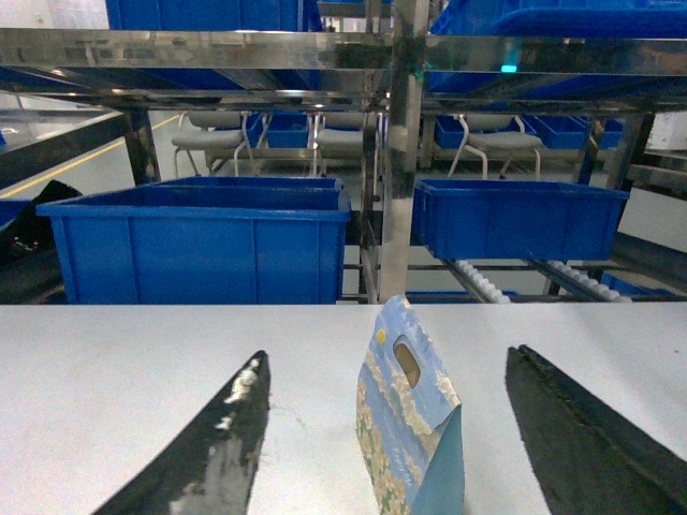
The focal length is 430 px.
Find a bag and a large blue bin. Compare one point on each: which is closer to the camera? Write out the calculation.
Bag: pixel (409, 405), depth ≈ 30.1 cm
Large blue bin: pixel (148, 244), depth ≈ 65.9 cm
Comparison: 30.1 < 65.9
Closer to the camera: bag
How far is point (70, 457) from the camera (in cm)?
39.1
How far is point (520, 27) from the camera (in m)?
0.486
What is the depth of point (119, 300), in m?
0.686
